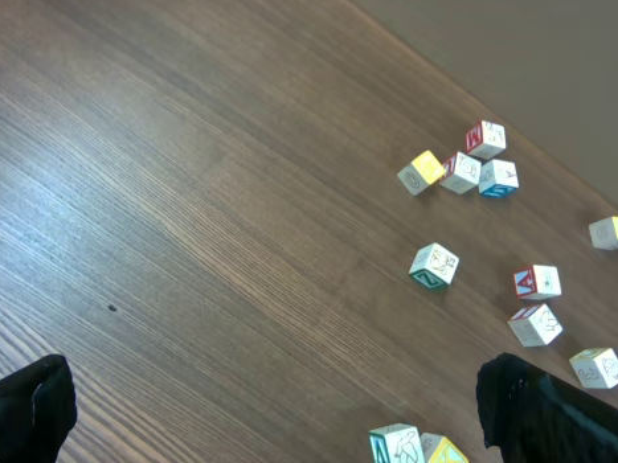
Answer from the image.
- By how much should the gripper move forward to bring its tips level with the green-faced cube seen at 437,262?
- 27.8 cm from the fingertips.
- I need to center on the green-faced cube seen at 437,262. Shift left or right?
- I'd say right.
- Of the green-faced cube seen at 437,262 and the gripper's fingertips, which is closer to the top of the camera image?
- The green-faced cube seen at 437,262 is nearer the top of the camera image than the gripper's fingertips.
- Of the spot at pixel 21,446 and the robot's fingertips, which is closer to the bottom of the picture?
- The spot at pixel 21,446 is closer to the bottom edge than the robot's fingertips.
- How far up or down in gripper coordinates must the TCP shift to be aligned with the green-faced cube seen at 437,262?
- Shift 13.7 cm down.
